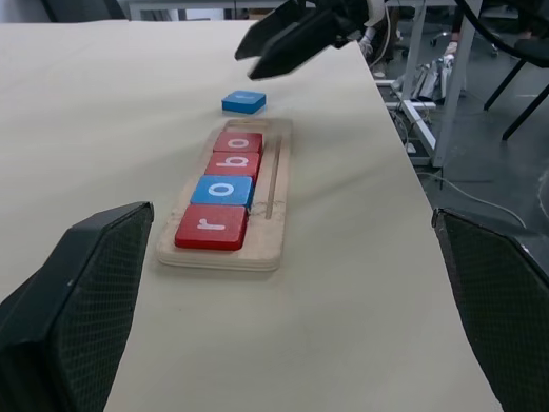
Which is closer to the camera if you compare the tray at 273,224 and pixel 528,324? pixel 528,324
